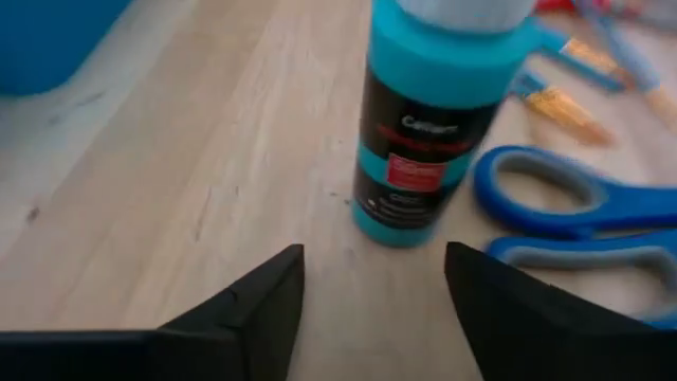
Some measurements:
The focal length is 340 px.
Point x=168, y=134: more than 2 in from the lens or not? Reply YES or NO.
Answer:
YES
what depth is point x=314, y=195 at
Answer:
13.3 cm or so.
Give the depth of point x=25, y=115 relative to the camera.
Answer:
Around 15.3 cm.
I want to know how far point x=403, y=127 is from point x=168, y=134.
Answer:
roughly 11.6 cm
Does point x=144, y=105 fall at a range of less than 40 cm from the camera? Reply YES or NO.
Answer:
YES
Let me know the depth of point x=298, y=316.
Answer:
Looks like 9.8 cm.
